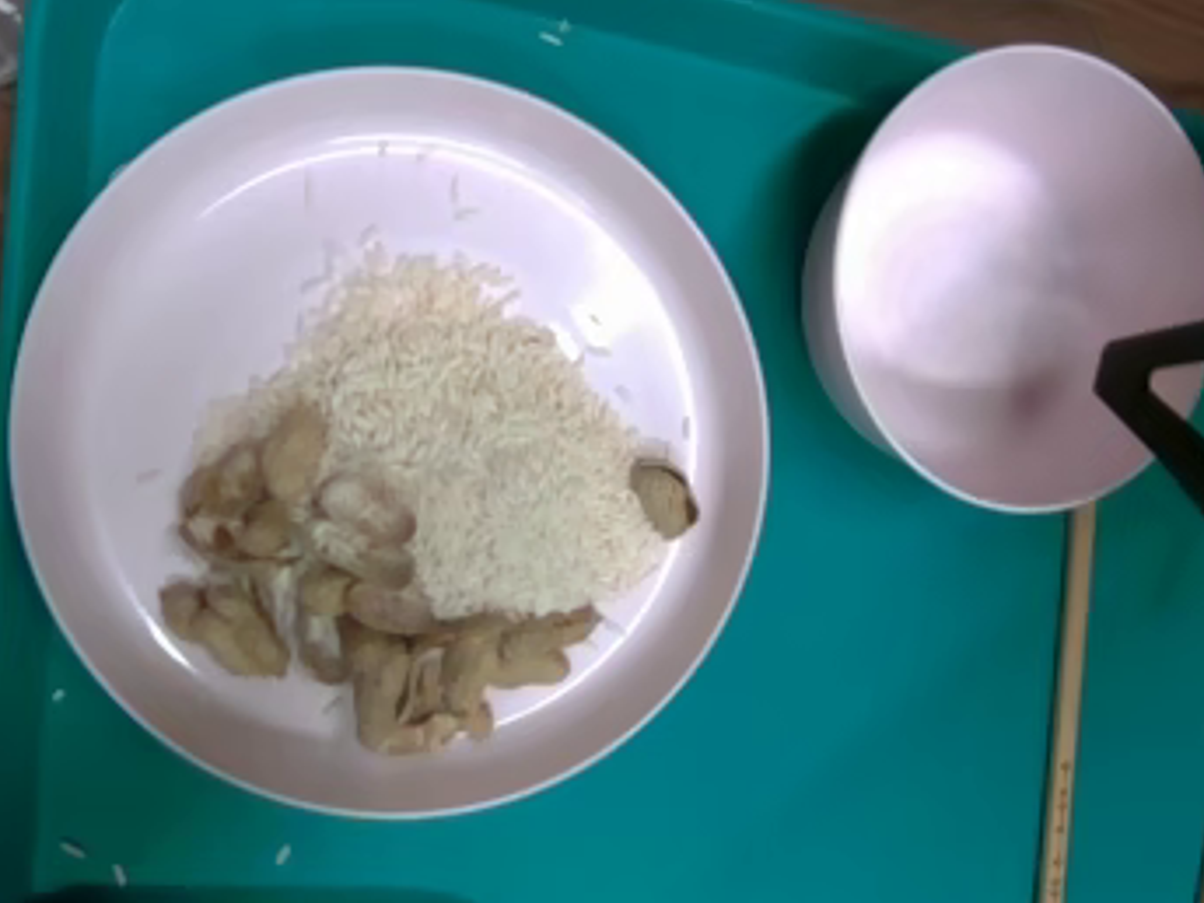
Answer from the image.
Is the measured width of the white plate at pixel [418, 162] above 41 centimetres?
Nope.
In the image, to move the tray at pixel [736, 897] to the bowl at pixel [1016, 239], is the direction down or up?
Up.
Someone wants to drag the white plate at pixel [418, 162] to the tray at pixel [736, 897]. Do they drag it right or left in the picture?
Right.
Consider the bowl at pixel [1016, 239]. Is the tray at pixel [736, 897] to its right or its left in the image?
Left.
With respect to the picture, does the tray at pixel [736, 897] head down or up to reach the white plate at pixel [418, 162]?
Up.
